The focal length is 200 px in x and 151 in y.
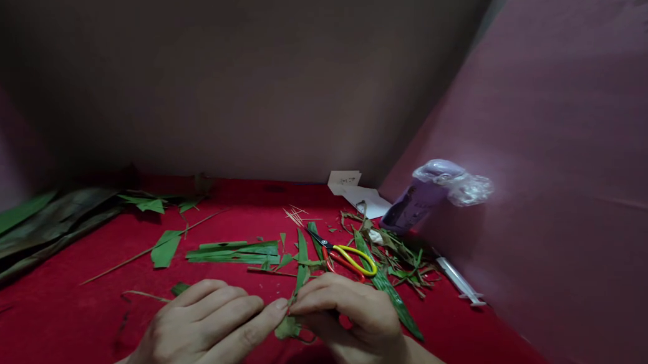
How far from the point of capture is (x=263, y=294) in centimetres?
24.9

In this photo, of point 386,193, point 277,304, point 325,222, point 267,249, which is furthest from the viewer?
point 386,193

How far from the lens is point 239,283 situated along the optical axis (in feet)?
0.850

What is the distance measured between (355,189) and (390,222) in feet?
0.662

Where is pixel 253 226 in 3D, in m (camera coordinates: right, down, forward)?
(-0.143, 0.122, 0.377)

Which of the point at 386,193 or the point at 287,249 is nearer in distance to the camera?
the point at 287,249

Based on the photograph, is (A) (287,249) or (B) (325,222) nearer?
(A) (287,249)

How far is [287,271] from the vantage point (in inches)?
11.74

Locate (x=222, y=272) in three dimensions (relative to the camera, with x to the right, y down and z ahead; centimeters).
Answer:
(-15.6, 18.5, 27.1)

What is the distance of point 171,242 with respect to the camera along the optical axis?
29.5cm

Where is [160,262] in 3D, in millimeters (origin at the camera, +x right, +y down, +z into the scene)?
(-251, 165, 260)

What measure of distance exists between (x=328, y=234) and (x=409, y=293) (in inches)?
7.19

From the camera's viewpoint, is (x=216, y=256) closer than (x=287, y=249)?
Yes

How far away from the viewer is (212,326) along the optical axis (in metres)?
0.112

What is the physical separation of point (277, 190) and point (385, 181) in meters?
0.330

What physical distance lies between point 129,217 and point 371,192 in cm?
60.6

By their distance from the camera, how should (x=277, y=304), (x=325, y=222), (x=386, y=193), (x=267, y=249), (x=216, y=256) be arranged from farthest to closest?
(x=386, y=193) > (x=325, y=222) > (x=267, y=249) > (x=216, y=256) > (x=277, y=304)

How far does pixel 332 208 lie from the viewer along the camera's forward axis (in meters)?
0.500

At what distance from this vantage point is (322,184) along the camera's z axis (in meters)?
0.631

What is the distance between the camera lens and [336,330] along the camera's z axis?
0.484 ft

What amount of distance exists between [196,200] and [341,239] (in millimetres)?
344

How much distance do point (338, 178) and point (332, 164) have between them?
0.065m

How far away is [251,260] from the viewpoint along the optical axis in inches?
11.85
